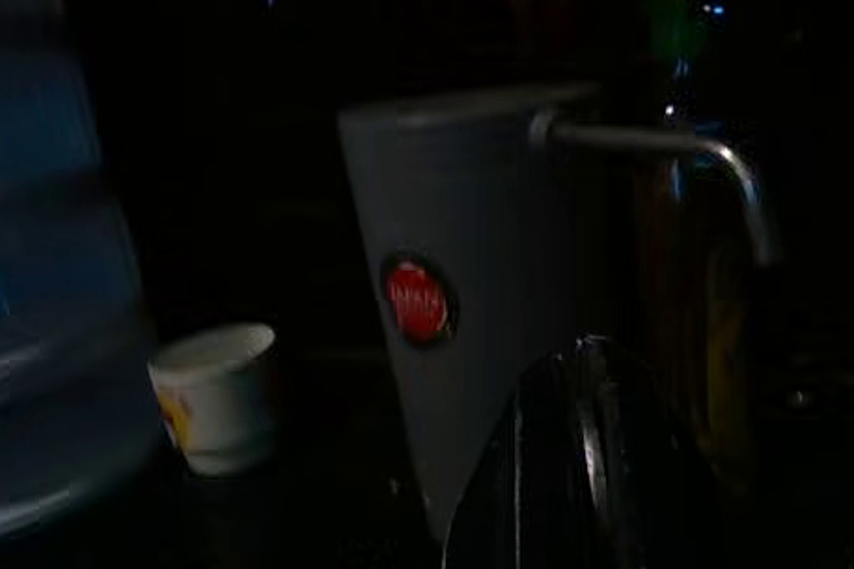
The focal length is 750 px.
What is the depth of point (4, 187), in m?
0.46
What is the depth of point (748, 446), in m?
0.41
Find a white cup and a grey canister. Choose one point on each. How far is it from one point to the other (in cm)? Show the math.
White cup: at (211, 374), depth ≈ 49.7 cm
Grey canister: at (461, 206), depth ≈ 32.8 cm
Gap across the image ≈ 20.6 cm
Depth gap = 49.7 − 32.8 = 16.9 cm
Straight-line distance = √(gap across the image² + depth gap²) = √(20.6² + 16.9²) = 26.6 cm
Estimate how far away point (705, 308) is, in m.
0.37
